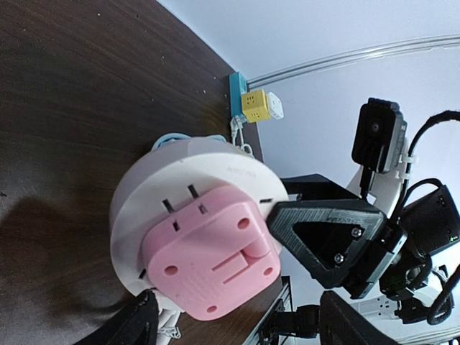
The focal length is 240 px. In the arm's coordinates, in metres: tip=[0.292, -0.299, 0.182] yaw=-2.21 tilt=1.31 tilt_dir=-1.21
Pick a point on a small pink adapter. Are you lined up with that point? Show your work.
Small pink adapter: pixel (211, 258)
Going straight down, the gripper lands at: (186, 303)
Error right in the image ≈ -0.008 m (measured parallel to the ground, though from here the point appears right of the landing spot)
Error up in the image ≈ 0.020 m
Image right, in the arm's axes = (cos(yaw), sin(yaw)) = (cos(-2.21), sin(-2.21)) = (-0.597, -0.803)
Image up, in the arm's axes = (-sin(yaw), cos(yaw)) = (0.803, -0.597)
Move = error right × image right + error up × image up = -0.008 × (-0.597, -0.803) + 0.020 × (0.803, -0.597) = (0.021, -0.006) m
Target = tip + move = (0.292, -0.299) + (0.021, -0.006) = (0.313, -0.305) m
Distance to move = √(0.021² + (-0.006)²) = 0.022 m
Lined up (within 0.02 m)? 0.022 ≥ 0.02, so no
